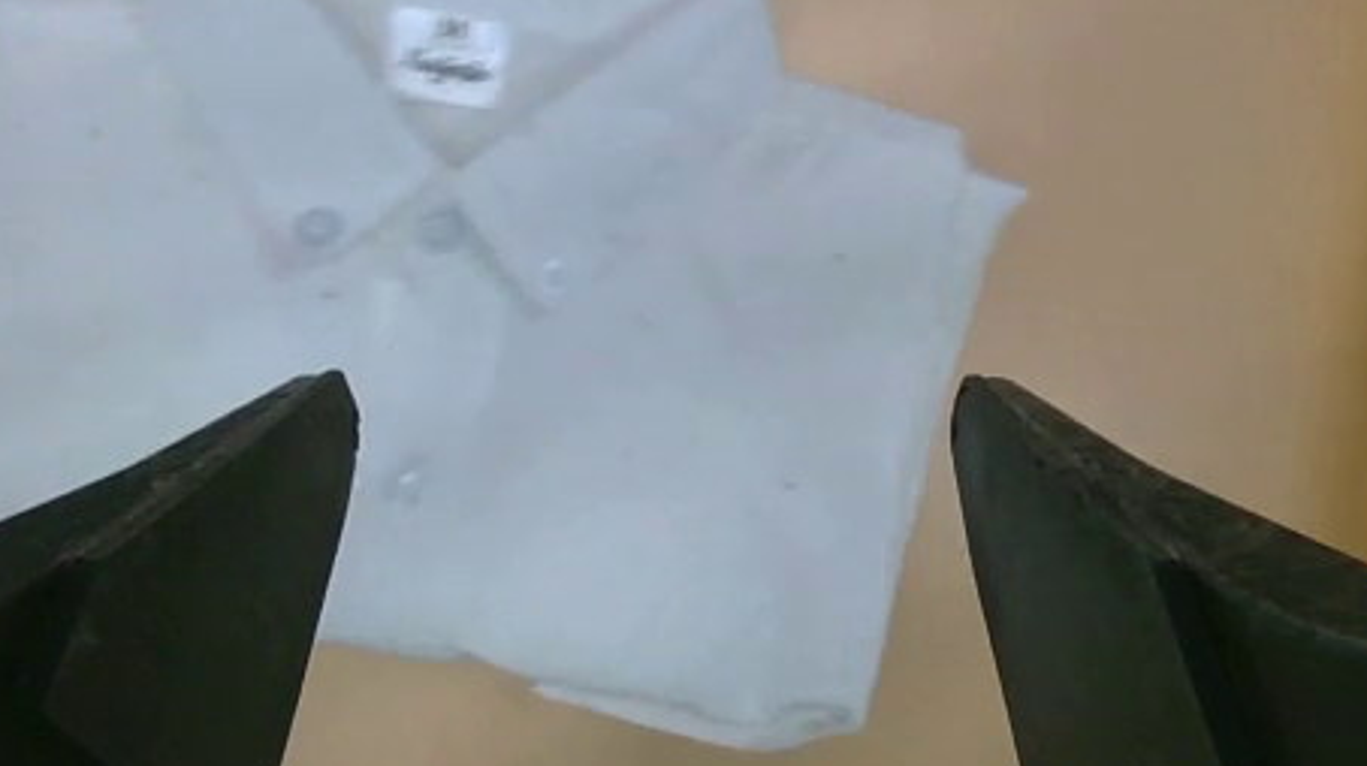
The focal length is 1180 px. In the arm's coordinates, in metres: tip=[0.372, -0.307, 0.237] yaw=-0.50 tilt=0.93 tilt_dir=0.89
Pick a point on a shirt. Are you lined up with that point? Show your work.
Shirt: pixel (638, 291)
Going straight down, the gripper lands at: (521, 339)
Gap right in the picture ≈ 0.034 m
Gap up in the picture ≈ 0.013 m
Picture right, in the arm's axes = (cos(yaw), sin(yaw)) = (cos(-0.50), sin(-0.50)) = (0.878, -0.479)
Picture up, in the arm's axes = (-sin(yaw), cos(yaw)) = (0.479, 0.878)
Move = gap right × picture right + gap up × picture up = 0.034 × (0.878, -0.479) + 0.013 × (0.479, 0.878) = (0.036, -0.005) m
Goal = tip + move = (0.372, -0.307) + (0.036, -0.005) = (0.408, -0.312) m
Length of the move = √(0.036² + (-0.005)²) = 0.036 m
Lined up (within 0.02 m)? 0.036 ≥ 0.02, so no
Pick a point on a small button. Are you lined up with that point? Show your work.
Small button: pixel (315, 224)
Going straight down, the gripper lands at: (521, 339)
Gap right in the picture ≈ -0.055 m
Gap up in the picture ≈ 0.032 m
Picture right, in the arm's axes = (cos(yaw), sin(yaw)) = (cos(-0.50), sin(-0.50)) = (0.878, -0.479)
Picture up, in the arm's axes = (-sin(yaw), cos(yaw)) = (0.479, 0.878)
Move = gap right × picture right + gap up × picture up = -0.055 × (0.878, -0.479) + 0.032 × (0.479, 0.878) = (-0.033, 0.054) m
Goal = tip + move = (0.372, -0.307) + (-0.033, 0.054) = (0.339, -0.253) m
Length of the move = √((-0.033)² + 0.054²) = 0.063 m
Lined up (within 0.02 m)? 0.063 ≥ 0.02, so no
